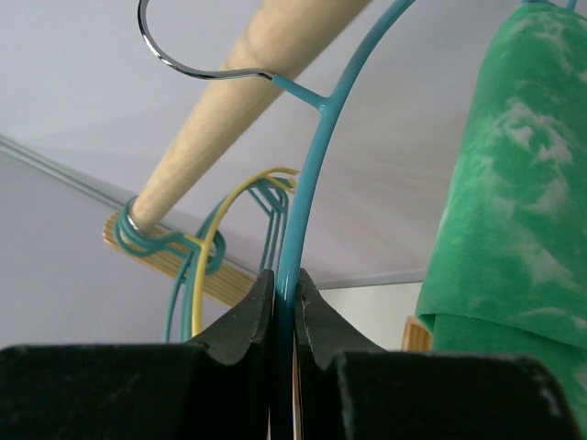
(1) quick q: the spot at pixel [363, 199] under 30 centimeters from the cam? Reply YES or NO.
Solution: NO
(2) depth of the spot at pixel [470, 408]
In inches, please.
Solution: 1.2 inches
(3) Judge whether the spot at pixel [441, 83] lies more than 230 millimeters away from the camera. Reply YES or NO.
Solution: YES
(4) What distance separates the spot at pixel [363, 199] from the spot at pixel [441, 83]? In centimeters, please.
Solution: 26.7 centimeters
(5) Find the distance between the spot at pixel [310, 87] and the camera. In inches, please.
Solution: 17.2 inches
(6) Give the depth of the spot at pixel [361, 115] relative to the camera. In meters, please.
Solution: 0.447 meters
